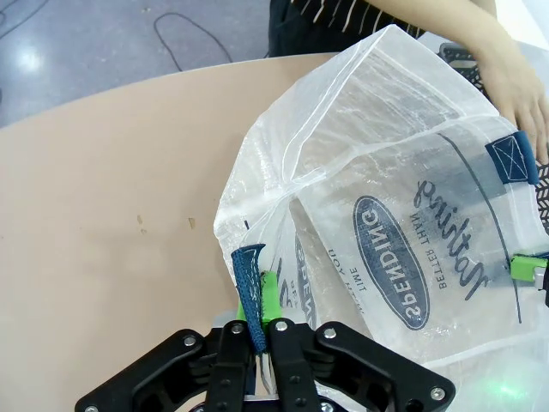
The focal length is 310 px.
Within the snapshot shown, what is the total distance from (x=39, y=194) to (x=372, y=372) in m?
0.38

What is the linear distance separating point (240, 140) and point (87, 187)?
0.19 meters

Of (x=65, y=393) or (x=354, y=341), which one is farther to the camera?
(x=65, y=393)

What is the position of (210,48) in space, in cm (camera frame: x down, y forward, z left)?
(-83.4, 130.9, 33.7)

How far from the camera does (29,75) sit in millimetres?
1079

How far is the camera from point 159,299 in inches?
12.37

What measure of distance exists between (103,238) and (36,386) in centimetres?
21.5

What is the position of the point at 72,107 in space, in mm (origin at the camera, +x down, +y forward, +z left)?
(-143, 310, 261)

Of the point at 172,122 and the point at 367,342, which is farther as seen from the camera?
the point at 172,122

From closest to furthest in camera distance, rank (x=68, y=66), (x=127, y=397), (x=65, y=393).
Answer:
1. (x=127, y=397)
2. (x=65, y=393)
3. (x=68, y=66)

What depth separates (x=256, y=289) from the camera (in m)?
0.13

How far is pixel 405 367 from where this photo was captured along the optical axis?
0.09 m

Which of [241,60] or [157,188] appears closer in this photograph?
[157,188]

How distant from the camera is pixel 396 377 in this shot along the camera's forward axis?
0.08 m

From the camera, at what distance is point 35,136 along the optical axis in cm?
29.3

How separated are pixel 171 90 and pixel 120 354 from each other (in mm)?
319

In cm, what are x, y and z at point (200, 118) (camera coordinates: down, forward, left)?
(-12.4, 35.1, 9.7)

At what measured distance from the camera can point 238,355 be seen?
0.312 ft

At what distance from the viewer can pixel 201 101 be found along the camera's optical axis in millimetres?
353

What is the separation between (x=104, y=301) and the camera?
297 millimetres

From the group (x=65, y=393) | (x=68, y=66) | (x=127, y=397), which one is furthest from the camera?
(x=68, y=66)

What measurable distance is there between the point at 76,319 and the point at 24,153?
0.22 m

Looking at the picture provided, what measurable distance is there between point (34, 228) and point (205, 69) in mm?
290
